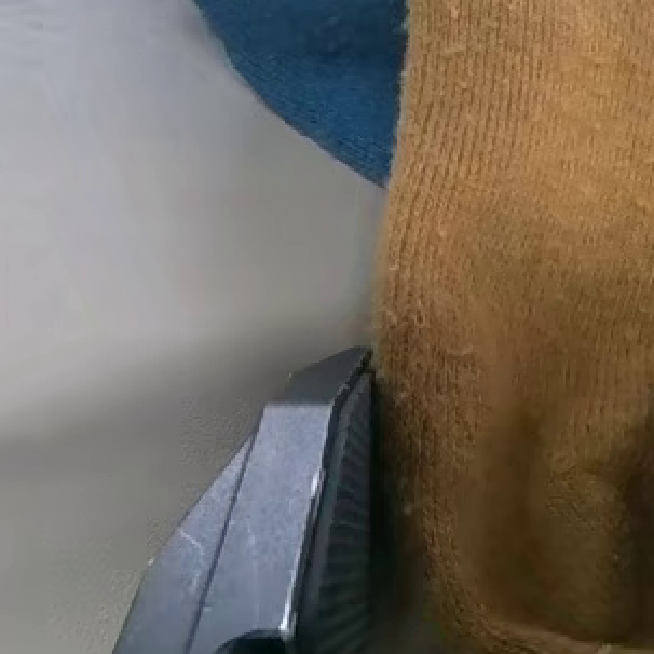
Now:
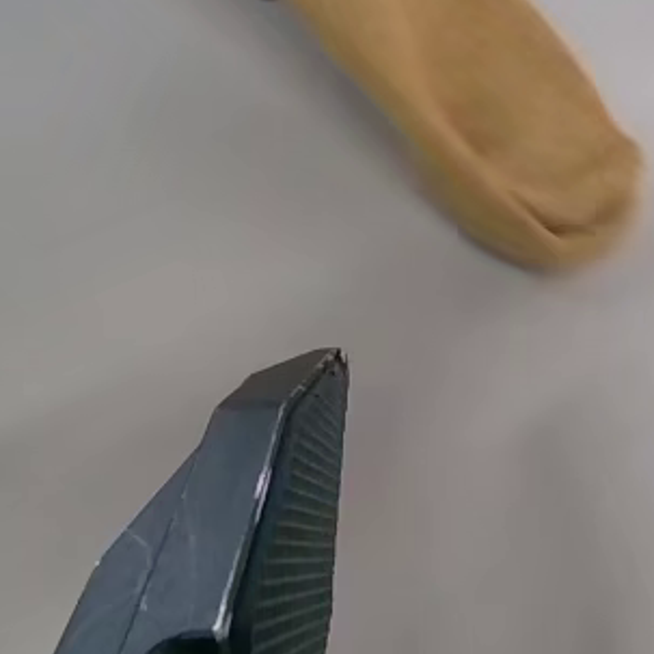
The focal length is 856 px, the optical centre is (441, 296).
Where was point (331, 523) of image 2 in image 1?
on the gripper
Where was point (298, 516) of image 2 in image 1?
on the gripper
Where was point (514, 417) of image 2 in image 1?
out of view
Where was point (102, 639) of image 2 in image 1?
on the gripper
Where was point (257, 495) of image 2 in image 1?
on the gripper
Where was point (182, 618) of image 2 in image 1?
on the gripper
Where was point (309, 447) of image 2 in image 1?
on the gripper
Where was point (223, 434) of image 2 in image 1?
on the gripper
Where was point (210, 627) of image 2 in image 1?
on the gripper
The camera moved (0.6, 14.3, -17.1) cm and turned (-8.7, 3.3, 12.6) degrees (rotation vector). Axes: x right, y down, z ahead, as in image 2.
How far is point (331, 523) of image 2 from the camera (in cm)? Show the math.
Same point in image 1: it moves with the camera, so can't triangulate
Depth ~ 8.8 cm
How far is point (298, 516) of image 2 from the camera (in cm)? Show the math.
Same point in image 1: it moves with the camera, so can't triangulate
Depth ~ 7.3 cm
